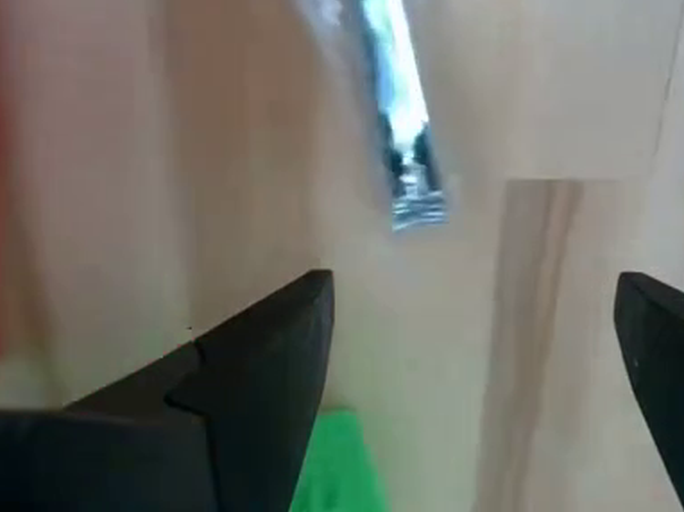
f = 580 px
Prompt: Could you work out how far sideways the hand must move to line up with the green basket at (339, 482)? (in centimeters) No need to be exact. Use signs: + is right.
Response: -3

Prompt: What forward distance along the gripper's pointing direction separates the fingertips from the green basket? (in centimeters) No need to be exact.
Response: 3

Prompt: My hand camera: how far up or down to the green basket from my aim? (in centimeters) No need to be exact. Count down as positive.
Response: +8

